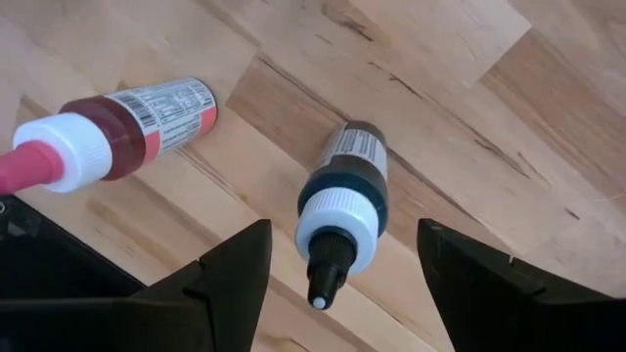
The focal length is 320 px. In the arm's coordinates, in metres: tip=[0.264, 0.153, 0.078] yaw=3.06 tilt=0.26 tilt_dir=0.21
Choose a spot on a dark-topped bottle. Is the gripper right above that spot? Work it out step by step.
Dark-topped bottle: pixel (344, 203)
Going straight down, the gripper lands at: (348, 232)
Gap right in the image: about -0.001 m
Gap up in the image: about 0.012 m
Image right, in the arm's axes = (cos(yaw), sin(yaw)) = (cos(3.06), sin(3.06)) = (-0.997, 0.082)
Image up, in the arm's axes = (-sin(yaw), cos(yaw)) = (-0.082, -0.997)
Move = gap right * image right + gap up * image up = -0.001 * (-0.997, 0.082) + 0.012 * (-0.082, -0.997) = (0.000, -0.012) m
New position = tip + move = (0.264, 0.153) + (0.000, -0.012) = (0.264, 0.141) m
Distance to move = sqrt(0.000^2 + (-0.012)^2) = 0.012 m
Lined up (within 0.02 m)? 0.012 < 0.02, so yes
